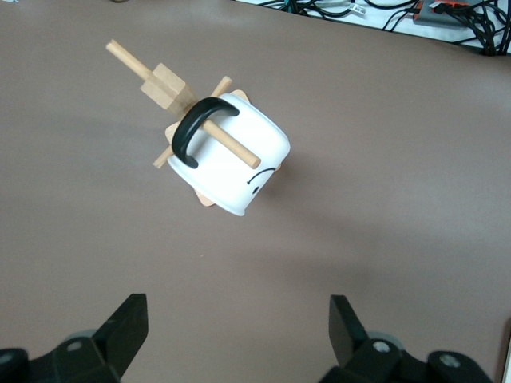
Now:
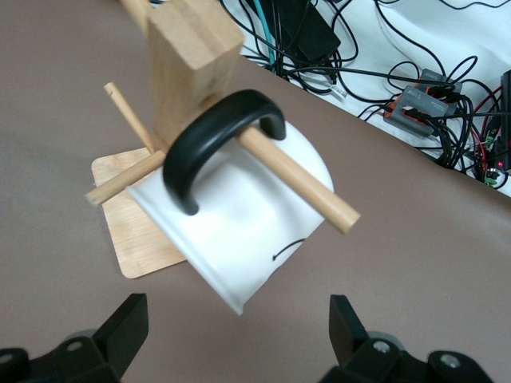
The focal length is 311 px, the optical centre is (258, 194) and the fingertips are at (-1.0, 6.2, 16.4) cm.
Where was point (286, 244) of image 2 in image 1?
[254, 173]
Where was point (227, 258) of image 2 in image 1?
[219, 187]
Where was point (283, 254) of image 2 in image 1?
[256, 179]
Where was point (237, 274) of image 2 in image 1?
[227, 194]
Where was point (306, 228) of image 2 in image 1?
[268, 162]
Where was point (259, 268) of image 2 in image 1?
[241, 190]
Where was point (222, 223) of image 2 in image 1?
[213, 169]
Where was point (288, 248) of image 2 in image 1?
[258, 175]
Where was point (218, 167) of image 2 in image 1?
[205, 138]
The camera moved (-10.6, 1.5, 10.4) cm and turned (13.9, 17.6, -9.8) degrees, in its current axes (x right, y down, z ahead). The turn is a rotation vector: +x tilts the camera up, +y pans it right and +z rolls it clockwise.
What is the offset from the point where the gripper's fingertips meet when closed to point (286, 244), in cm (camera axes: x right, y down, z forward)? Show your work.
In image 1: (254, 173)
Lens distortion: small
Without the rotation = (254, 173) rotated by (-13.9, -17.6, 9.8) degrees = (151, 241)
Disparity in x = 151 − 286 = -135 px
Pixels from centre = 151 − 258 = -107 px
Depth = (focal length × move right − pixels from centre × move ahead) / disparity = (311 × (-10.6) − (-107) × 10.4) / (-135) = (-3296.6 − (-1112.8)) / (-135) = -2183.8 / (-135) = 16.2 cm
Right of the camera = (x − centre x) × depth / focal length = (286 − 258) × 16.2 / 311 = 1.5 cm
Down from the camera = (y − centre y) × depth / focal length = (244 − 194) × 16.2 / 311 = 2.6 cm
Offset = (right, down, depth) − fingertips = (1.5, 2.6, 16.2) − (-1.0, 6.2, 16.4) = (2.5, -3.6, -0.2) cm
Between the fingers? no
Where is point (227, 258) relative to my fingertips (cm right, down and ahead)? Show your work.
In image 1: (219, 187)
Lens distortion: small
Without the rotation = (219, 187) rotated by (-13.9, -17.6, 9.8) degrees = (108, 250)
Disparity in x = 108 − 227 = -119 px
Pixels from centre = 108 − 258 = -150 px
Depth = (focal length × move right − pixels from centre × move ahead) / disparity = (311 × (-10.6) − (-150) × 10.4) / (-119) = (-3296.6 − (-1560)) / (-119) = -1736.6 / (-119) = 14.6 cm
Right of the camera = (x − centre x) × depth / focal length = (227 − 258) × 14.6 / 311 = -1.5 cm
Down from the camera = (y − centre y) × depth / focal length = (258 − 194) × 14.6 / 311 = 3.0 cm
Offset = (right, down, depth) − fingertips = (-1.5, 3.0, 14.6) − (-1.0, 6.2, 16.4) = (-0.5, -3.2, -1.8) cm
Between the fingers? no
